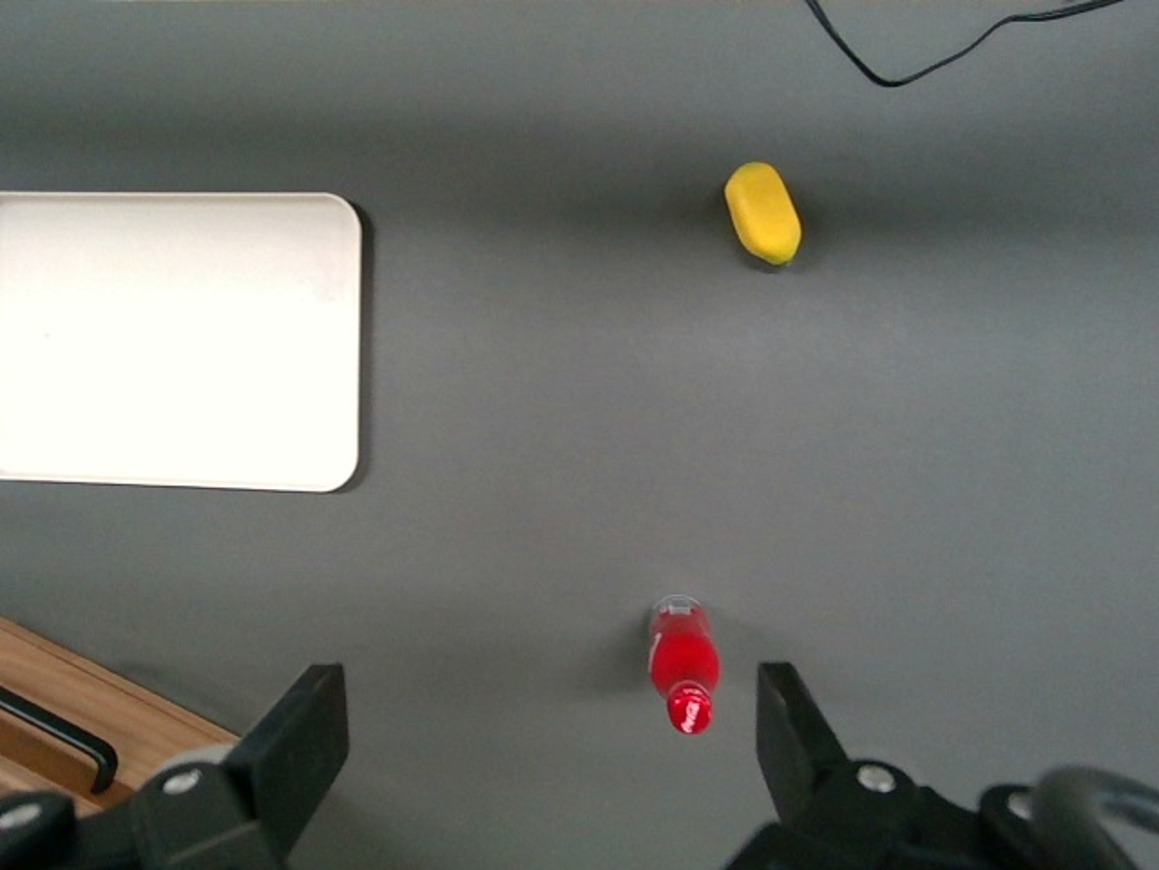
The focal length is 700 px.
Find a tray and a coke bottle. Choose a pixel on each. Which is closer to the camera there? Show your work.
Tray: at (171, 339), depth ≈ 64.1 cm
Coke bottle: at (685, 664), depth ≈ 48.9 cm
Comparison: 48.9 < 64.1
Closer to the camera: coke bottle
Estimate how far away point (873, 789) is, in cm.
9.1
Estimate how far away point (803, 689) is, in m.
0.124
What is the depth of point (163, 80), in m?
0.631
